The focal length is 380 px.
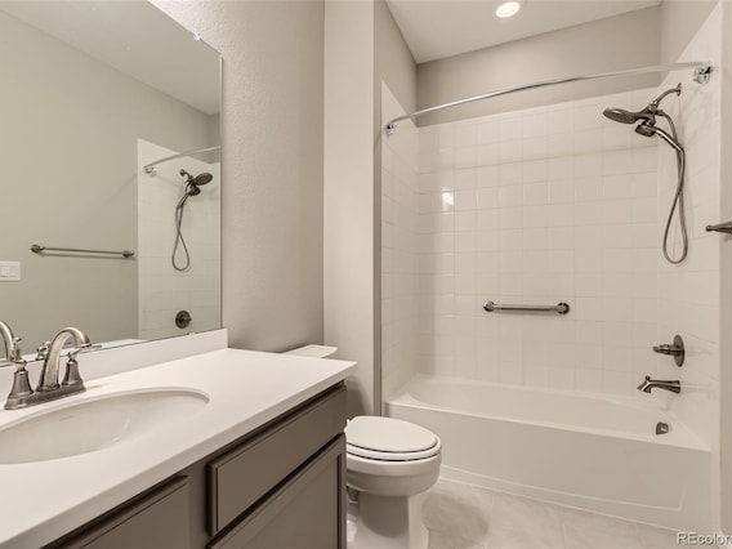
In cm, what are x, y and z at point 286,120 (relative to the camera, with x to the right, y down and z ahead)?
(-38, -73, 176)

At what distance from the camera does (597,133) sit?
2414 mm

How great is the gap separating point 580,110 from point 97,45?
2578mm

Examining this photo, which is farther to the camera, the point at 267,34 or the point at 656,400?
the point at 656,400

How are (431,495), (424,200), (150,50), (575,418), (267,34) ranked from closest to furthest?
(150,50) < (267,34) < (431,495) < (575,418) < (424,200)

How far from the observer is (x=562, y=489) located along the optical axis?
6.12 ft

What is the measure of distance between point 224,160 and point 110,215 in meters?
0.51

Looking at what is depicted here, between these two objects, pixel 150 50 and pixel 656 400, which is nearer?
pixel 150 50

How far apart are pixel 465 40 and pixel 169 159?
2.24m

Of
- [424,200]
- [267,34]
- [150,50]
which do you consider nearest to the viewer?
[150,50]

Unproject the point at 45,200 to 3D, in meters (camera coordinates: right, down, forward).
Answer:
(-0.77, -0.18, 0.87)

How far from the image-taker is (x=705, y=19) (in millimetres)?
1745

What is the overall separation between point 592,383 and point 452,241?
48.8 inches

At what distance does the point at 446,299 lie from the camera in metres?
2.75

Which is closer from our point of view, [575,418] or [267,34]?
[267,34]

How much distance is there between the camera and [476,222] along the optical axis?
8.76ft

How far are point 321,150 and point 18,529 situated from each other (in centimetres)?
194

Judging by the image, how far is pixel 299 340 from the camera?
1.86 meters

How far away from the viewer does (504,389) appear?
2.52m

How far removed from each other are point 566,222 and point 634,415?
46.8 inches

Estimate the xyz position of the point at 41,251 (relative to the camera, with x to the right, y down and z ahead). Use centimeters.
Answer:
(-77, -5, 86)

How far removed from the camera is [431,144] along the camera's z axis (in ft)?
9.15

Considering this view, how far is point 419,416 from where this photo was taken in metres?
2.09
